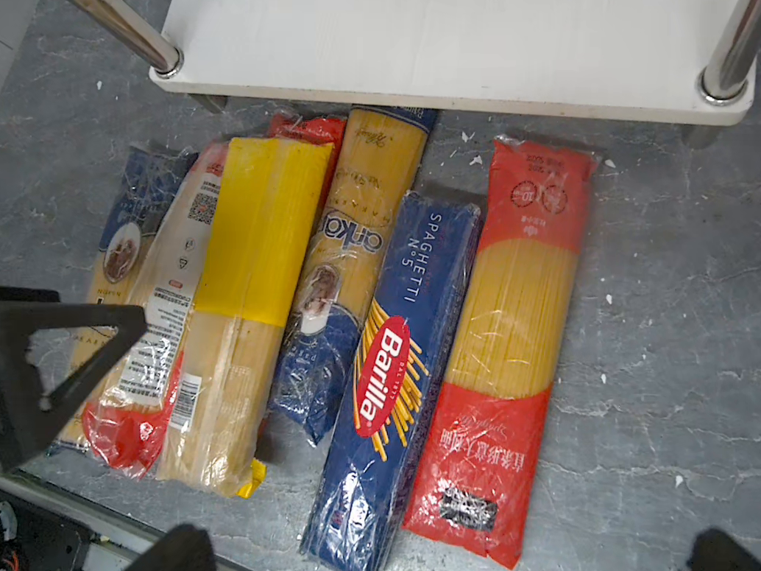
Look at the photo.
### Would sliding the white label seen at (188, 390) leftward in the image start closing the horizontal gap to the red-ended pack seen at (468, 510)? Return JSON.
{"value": "no"}

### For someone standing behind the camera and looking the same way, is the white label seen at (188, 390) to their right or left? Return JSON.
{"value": "left"}

